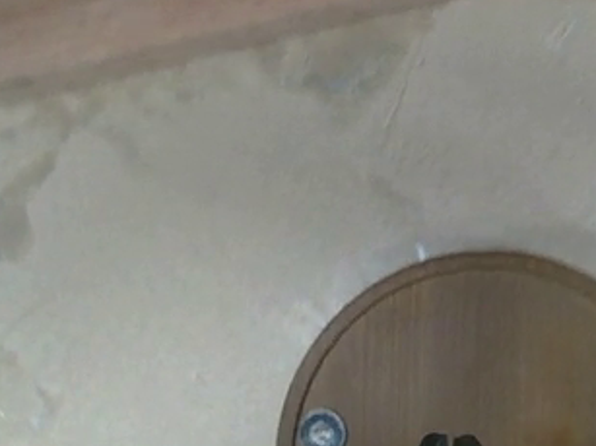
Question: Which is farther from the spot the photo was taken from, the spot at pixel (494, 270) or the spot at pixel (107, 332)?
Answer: The spot at pixel (107, 332).

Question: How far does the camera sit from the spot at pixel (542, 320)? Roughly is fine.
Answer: 7 in.

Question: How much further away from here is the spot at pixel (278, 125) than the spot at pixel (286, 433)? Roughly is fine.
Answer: 2 in.

